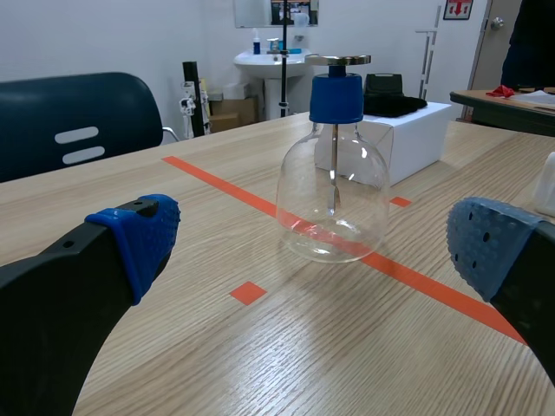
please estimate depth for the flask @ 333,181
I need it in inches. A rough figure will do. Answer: approximately 10 inches
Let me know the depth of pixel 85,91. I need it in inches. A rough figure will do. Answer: approximately 31 inches
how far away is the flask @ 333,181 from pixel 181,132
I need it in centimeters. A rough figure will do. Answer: approximately 242 centimeters
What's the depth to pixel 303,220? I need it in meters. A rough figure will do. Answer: approximately 0.26 meters
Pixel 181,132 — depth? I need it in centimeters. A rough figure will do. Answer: approximately 247 centimeters
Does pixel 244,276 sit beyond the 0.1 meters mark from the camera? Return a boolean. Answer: true
